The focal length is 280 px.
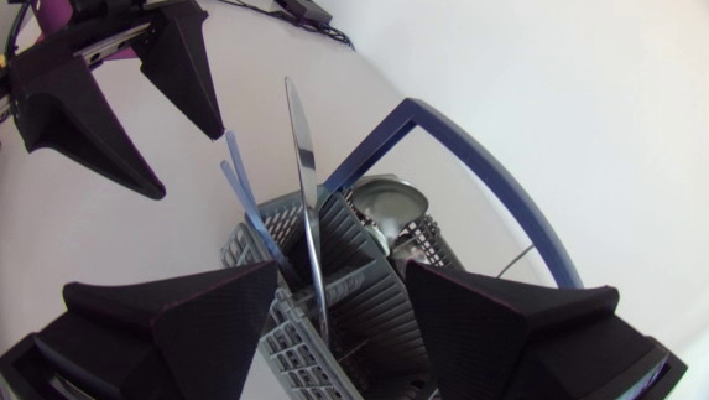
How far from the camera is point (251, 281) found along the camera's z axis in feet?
0.279

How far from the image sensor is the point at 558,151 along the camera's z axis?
0.515 m

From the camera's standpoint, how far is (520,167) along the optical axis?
58.7 cm

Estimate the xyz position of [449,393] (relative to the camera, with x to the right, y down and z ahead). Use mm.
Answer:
(30, 59, 68)

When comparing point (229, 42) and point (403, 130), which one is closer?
point (403, 130)

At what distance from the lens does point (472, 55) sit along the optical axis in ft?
1.964

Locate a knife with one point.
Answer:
(301, 172)

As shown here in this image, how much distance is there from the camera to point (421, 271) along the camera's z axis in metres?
0.100

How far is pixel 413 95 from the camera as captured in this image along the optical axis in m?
0.740

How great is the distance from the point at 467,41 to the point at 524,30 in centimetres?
15.8

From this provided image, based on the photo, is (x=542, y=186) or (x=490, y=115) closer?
(x=542, y=186)

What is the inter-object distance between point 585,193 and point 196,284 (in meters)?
0.711

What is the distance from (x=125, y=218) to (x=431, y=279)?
0.267 m

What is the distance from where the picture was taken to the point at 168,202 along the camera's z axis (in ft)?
0.787

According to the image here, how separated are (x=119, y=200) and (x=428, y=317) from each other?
0.937 feet

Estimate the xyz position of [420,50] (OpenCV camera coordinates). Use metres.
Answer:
(0.186, -0.416, 0.691)

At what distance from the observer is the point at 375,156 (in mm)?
172

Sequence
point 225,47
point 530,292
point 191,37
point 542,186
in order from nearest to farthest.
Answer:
point 530,292
point 191,37
point 225,47
point 542,186
